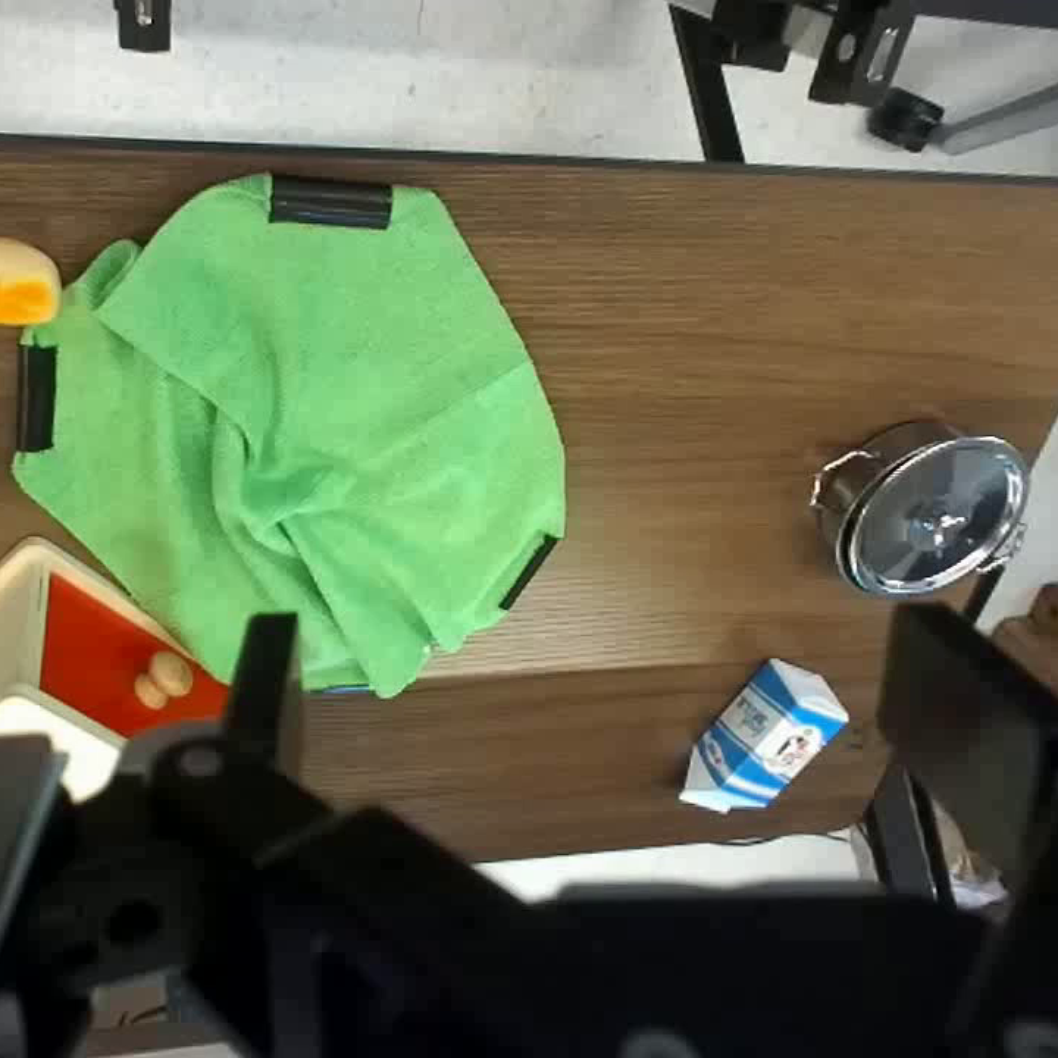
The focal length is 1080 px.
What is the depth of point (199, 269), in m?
0.438
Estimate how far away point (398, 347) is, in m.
0.480
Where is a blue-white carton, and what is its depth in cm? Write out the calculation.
Pixel: (766, 733)
Opposite edges: (722, 711), (793, 779)
Size in pixels = √((793 - 722)² + (779 - 711)²) = 98 px
Physical size ≈ 5.9 cm
Depth = focal length · physical size / size in pixels = 1080 · 5.9 / 98 = 65.0 cm
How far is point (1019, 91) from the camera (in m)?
1.212
